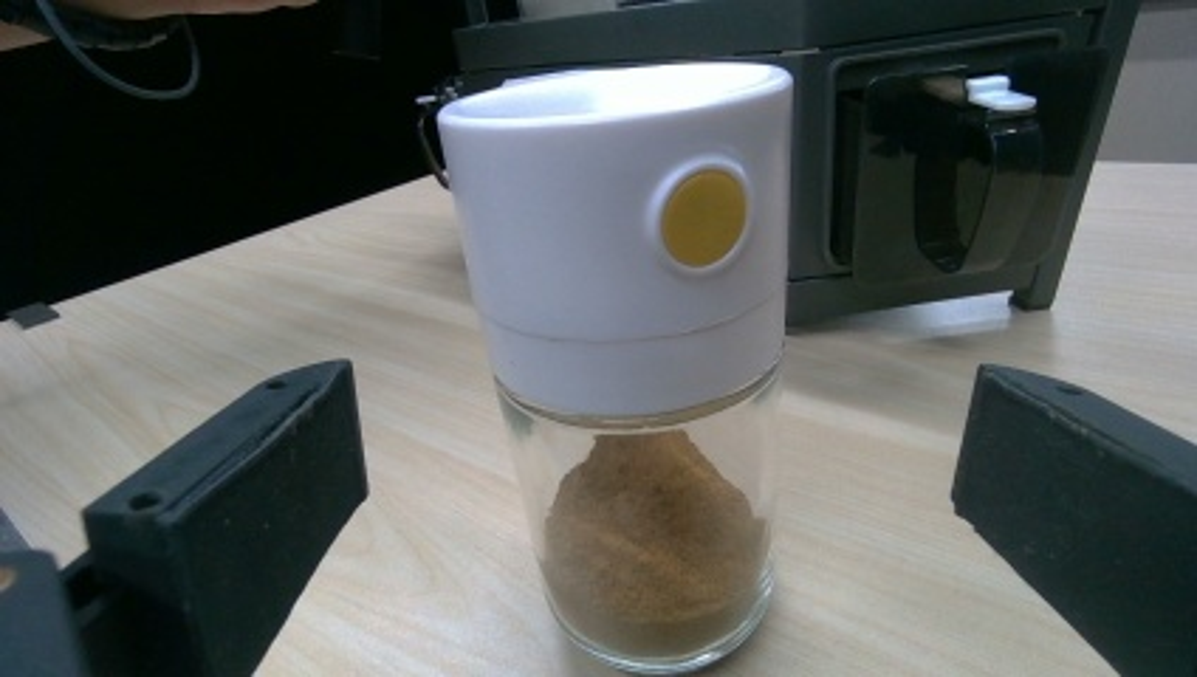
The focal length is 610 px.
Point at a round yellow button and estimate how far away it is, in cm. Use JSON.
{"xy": [704, 215], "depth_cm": 8.9}
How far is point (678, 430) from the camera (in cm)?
10.7
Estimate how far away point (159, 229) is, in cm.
66.5
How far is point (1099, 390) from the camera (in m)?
0.228
